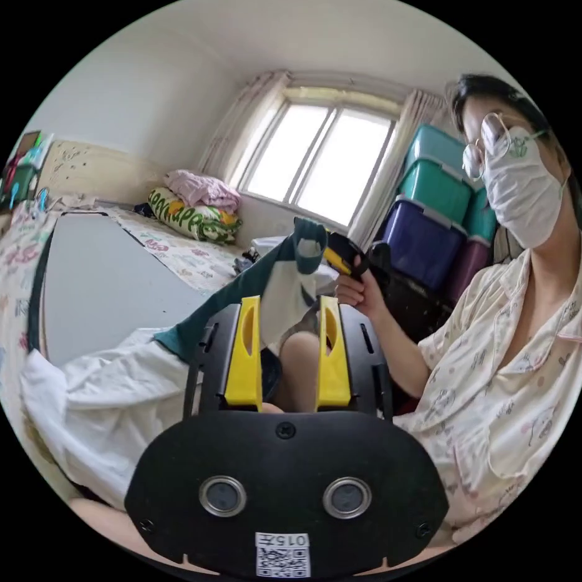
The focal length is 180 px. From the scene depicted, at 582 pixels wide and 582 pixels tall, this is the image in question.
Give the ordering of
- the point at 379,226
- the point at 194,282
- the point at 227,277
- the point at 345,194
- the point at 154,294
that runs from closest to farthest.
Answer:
the point at 154,294, the point at 194,282, the point at 227,277, the point at 379,226, the point at 345,194

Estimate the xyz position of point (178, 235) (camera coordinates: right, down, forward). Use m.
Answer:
(-1.202, -0.598, 1.599)

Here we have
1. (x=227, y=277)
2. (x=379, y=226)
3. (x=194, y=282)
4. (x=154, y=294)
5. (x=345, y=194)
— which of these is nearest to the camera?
(x=154, y=294)

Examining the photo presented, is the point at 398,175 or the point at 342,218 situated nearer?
the point at 398,175

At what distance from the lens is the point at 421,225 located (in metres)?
0.935

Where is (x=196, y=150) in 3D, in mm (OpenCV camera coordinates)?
(-1652, -2455, 2201)

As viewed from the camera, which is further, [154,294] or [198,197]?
[198,197]

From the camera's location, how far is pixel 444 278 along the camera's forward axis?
2.996ft

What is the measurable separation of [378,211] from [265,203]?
1415 mm

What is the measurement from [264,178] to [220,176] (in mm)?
681

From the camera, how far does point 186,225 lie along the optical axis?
161.3 cm

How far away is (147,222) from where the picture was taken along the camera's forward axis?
5.039 feet

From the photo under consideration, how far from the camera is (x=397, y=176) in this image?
4.549ft

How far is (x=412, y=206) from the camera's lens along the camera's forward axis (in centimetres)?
94.6

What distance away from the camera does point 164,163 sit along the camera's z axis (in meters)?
1.904

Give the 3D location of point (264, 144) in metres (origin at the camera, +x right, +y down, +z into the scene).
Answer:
(-0.438, -2.399, 2.262)

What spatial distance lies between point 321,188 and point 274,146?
46.37 inches

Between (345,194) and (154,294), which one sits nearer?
(154,294)

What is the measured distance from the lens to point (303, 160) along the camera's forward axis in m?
2.140

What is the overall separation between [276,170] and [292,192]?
51.7 centimetres

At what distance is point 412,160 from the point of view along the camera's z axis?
1019 mm

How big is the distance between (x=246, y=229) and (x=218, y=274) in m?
1.418

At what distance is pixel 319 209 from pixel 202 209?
147.1 centimetres
